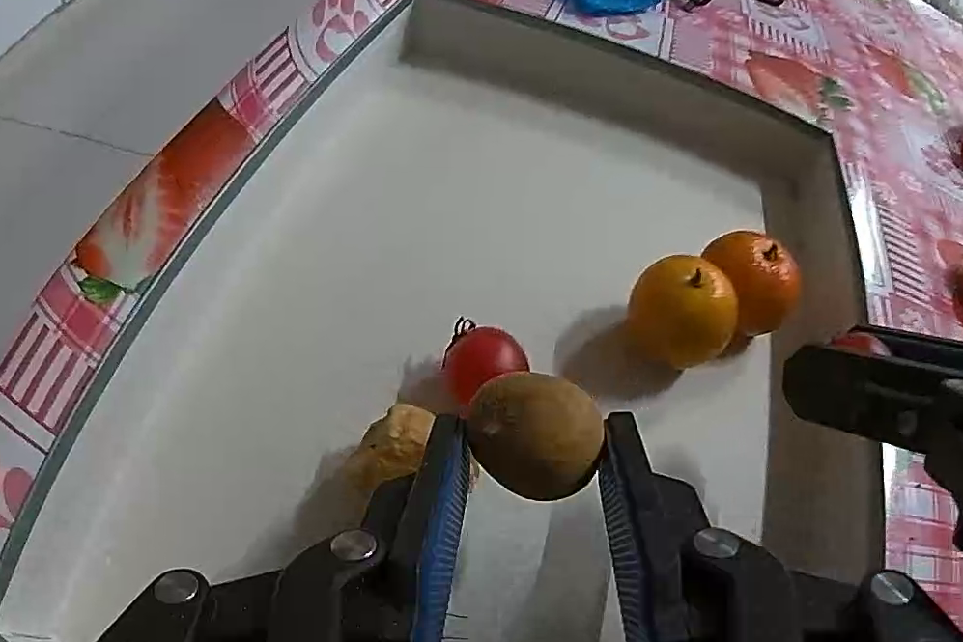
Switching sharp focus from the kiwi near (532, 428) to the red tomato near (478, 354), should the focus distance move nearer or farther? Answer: farther
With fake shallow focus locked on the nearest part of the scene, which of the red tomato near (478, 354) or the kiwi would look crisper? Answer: the kiwi
